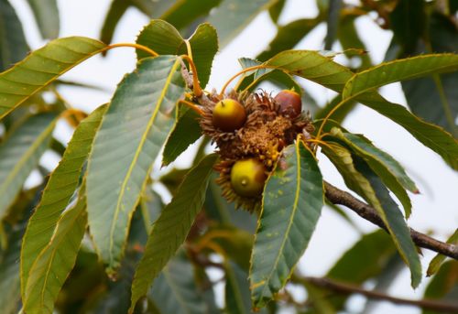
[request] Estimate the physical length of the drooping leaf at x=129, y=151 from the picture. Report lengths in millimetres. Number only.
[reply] 110
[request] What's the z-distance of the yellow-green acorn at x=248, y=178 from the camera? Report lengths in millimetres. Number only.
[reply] 628
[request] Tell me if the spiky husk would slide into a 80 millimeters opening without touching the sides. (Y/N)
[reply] Y
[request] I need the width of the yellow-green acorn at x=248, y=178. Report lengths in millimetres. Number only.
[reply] 19
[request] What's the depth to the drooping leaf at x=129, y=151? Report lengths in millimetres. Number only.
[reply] 564
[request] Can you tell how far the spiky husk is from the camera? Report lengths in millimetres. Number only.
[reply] 637
